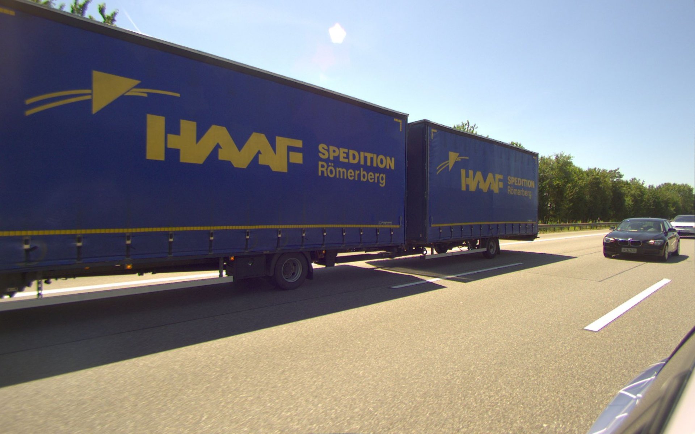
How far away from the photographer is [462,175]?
35.7 ft

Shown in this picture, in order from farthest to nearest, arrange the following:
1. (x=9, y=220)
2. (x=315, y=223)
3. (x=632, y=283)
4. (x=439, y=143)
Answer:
1. (x=439, y=143)
2. (x=632, y=283)
3. (x=315, y=223)
4. (x=9, y=220)

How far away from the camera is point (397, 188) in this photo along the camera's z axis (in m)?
8.94

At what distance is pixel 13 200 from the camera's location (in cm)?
445

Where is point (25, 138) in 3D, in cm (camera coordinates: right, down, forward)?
(-400, -90, 453)

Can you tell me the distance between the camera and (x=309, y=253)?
7.34 m

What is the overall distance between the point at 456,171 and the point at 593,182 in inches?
2211

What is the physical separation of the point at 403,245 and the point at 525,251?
7591mm

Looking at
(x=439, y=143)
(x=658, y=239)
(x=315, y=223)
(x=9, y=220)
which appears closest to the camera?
(x=9, y=220)

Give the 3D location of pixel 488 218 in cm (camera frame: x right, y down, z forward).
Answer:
(480, 18, 1187)

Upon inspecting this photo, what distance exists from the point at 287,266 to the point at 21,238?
158 inches

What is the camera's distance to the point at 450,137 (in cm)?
1050

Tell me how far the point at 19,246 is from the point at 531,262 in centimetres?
1181

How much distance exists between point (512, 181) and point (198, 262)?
11259mm

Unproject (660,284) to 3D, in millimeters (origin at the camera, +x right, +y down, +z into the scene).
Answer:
(6687, 1453, 7562)

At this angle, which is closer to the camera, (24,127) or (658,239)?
(24,127)

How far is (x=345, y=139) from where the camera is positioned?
7.82 metres

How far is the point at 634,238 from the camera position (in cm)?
1214

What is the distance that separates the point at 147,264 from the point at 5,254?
175 centimetres

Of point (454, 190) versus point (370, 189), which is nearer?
point (370, 189)

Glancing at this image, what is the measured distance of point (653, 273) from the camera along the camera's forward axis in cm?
881

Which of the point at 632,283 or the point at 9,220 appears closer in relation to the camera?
the point at 9,220

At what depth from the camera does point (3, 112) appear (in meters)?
4.43
